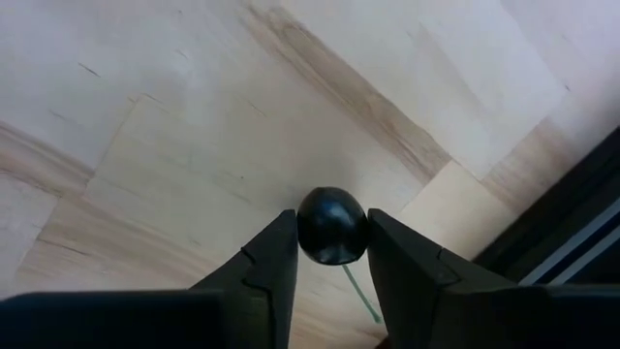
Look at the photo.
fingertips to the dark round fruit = 10 mm
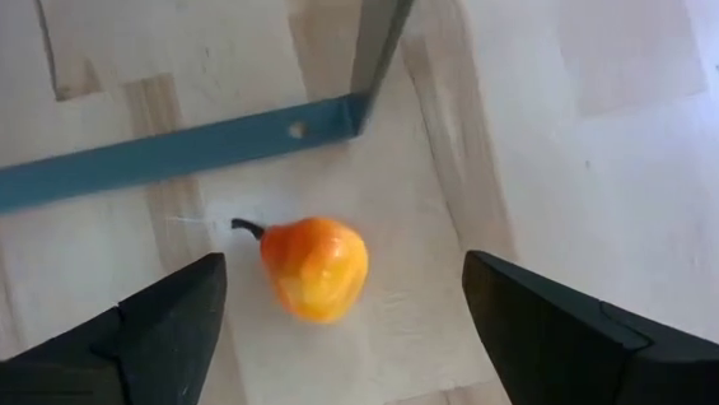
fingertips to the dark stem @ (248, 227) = 49 mm
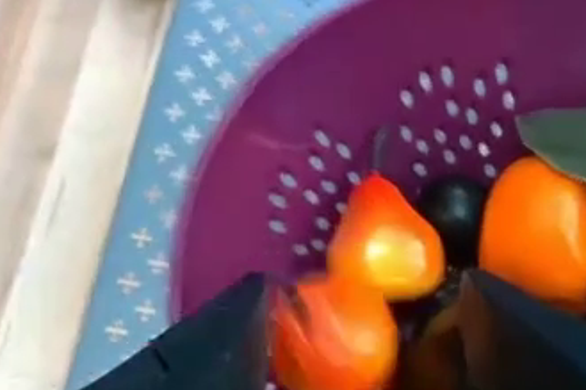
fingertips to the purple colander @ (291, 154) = 58 mm
